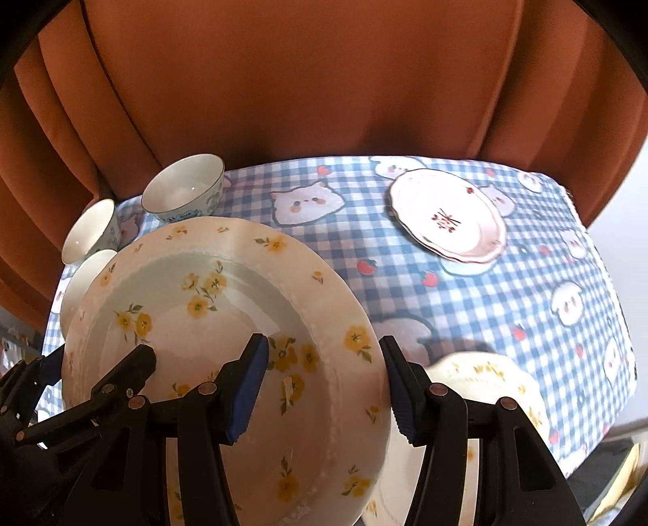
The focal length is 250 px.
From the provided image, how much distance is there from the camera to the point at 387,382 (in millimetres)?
96

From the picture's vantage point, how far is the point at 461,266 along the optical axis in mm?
286

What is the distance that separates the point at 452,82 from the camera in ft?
0.85

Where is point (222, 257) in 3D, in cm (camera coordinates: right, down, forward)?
(-5.3, -1.0, 12.6)

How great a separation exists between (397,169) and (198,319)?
0.38 metres

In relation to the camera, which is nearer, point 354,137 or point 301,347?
point 301,347

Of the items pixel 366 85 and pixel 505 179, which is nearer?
pixel 366 85

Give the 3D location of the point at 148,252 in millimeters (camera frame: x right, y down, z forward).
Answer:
(-107, -16, 128)

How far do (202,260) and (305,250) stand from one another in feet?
0.20

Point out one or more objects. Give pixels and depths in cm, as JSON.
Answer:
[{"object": "small red motif", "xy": [450, 214], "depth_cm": 32.3}, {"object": "blue-and-white checked tablecloth", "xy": [465, 307], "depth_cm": 25.7}]

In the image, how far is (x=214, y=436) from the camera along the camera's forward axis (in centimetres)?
6.0

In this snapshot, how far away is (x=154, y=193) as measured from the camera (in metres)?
0.28

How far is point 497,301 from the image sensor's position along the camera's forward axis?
0.26 metres

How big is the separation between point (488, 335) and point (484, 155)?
1.272 feet

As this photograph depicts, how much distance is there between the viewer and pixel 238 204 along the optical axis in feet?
1.13

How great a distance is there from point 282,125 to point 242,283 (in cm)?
31.2

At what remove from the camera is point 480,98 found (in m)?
0.27

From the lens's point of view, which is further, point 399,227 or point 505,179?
point 505,179
